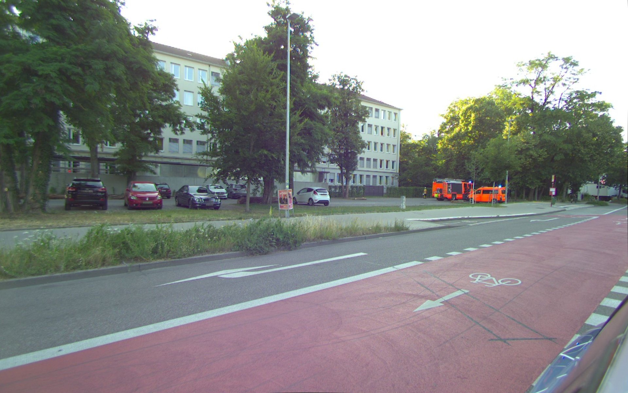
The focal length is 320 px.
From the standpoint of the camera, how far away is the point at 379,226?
11.7m

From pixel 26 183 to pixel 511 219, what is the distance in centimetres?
2356

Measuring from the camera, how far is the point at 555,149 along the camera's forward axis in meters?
45.0

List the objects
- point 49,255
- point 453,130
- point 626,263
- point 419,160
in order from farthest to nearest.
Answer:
point 453,130 → point 419,160 → point 626,263 → point 49,255

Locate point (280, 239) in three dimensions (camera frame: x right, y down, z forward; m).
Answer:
(-0.76, 1.18, 8.57)

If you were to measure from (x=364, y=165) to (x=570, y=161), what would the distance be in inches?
1241

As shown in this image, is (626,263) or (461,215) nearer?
(626,263)

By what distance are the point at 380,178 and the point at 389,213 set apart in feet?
159

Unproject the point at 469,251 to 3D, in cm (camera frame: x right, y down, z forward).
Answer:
(407, 144, 826)

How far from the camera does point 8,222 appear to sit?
32.3 ft

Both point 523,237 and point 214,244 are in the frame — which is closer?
point 214,244

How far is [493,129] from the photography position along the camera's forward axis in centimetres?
5853

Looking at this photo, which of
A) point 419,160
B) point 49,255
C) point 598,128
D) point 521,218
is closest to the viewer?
point 49,255

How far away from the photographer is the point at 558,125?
2058 inches

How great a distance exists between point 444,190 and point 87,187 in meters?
43.6

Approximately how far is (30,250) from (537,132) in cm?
5447

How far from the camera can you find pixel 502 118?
56.9 m

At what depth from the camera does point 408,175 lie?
61246mm

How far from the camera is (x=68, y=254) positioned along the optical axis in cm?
615

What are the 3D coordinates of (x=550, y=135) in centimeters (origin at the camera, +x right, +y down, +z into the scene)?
(3223, -738, 4352)

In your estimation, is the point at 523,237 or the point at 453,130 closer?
the point at 523,237

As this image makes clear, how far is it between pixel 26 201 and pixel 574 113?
59224 millimetres

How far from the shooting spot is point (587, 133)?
43815mm
